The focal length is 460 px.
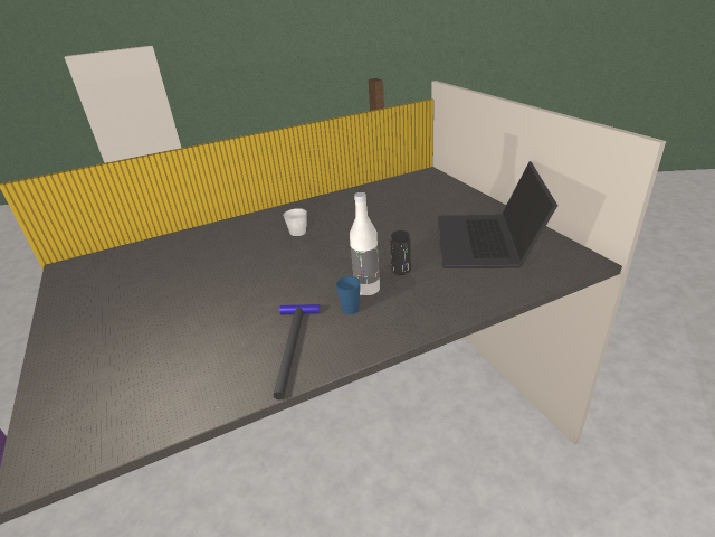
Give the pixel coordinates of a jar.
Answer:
[400, 252]

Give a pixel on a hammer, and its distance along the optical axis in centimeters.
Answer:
[292,342], 116.2 centimeters

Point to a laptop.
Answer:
[498,232]

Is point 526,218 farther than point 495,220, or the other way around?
point 495,220

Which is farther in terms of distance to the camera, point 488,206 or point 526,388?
point 526,388

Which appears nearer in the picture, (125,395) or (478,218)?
(125,395)

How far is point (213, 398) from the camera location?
1057mm

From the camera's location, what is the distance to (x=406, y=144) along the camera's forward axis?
2056 millimetres

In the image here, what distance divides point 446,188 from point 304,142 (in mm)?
617

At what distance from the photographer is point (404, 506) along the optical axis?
65.35 inches

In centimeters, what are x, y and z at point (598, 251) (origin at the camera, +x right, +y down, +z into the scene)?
(75.1, -5.4, 144.5)

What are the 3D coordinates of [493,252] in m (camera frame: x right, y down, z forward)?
(0.432, -0.052, 1.474)

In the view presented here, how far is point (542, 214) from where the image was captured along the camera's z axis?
1.351 meters

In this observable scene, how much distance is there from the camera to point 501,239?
153.7cm

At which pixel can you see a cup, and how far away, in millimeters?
(296, 222), 1647 millimeters

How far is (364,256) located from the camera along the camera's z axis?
127.8cm

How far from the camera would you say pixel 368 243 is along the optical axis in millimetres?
1257

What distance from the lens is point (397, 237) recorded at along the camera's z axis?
4.467 ft

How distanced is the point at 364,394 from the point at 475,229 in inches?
37.28

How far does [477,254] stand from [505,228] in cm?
20.5

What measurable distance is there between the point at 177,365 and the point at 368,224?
1.991 ft
